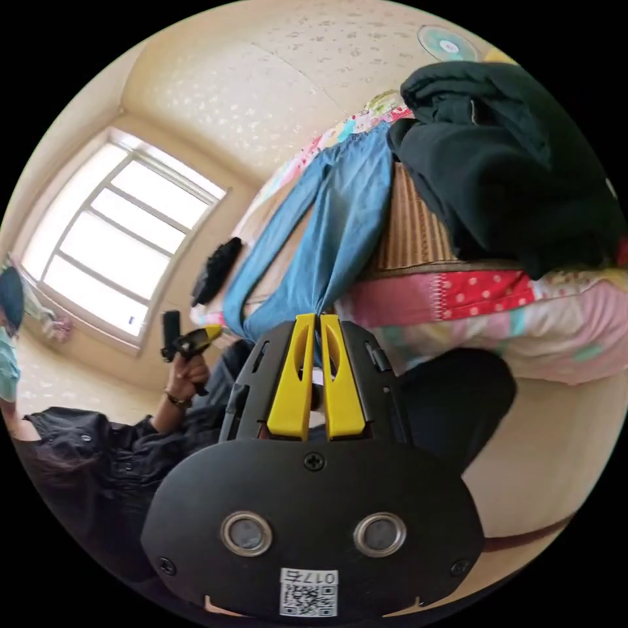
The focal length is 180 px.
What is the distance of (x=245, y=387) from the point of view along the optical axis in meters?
0.07

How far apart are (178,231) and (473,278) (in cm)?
179.4

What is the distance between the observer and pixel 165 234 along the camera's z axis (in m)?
1.10

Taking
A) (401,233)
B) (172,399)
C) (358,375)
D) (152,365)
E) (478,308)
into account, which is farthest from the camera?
(152,365)

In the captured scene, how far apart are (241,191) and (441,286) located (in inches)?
73.81

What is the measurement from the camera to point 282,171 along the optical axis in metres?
1.05

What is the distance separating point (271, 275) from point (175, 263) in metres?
1.25

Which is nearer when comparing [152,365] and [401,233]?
[401,233]

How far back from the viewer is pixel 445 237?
14.8 cm

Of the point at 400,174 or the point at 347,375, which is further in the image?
the point at 400,174

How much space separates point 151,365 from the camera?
967 millimetres

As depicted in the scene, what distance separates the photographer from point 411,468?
0.04 meters

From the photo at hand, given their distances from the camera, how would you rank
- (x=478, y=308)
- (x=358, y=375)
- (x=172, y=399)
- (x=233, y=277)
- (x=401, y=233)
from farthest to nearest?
(x=233, y=277), (x=172, y=399), (x=401, y=233), (x=478, y=308), (x=358, y=375)

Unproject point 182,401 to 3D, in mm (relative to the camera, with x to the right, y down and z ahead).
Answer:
(-303, 185, 334)

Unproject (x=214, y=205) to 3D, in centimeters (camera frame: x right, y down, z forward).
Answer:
(-85.5, -99.3, 125.4)

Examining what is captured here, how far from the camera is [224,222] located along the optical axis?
1.30 meters

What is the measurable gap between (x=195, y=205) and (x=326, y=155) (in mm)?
1421

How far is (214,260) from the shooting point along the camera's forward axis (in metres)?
0.63

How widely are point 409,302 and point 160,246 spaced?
1.71m

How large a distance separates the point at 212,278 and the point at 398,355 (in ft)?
2.16

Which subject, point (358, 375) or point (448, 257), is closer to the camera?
point (358, 375)

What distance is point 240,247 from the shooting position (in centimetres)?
70.9

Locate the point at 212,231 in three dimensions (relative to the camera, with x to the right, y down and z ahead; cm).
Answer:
(-82.9, -72.8, 125.1)
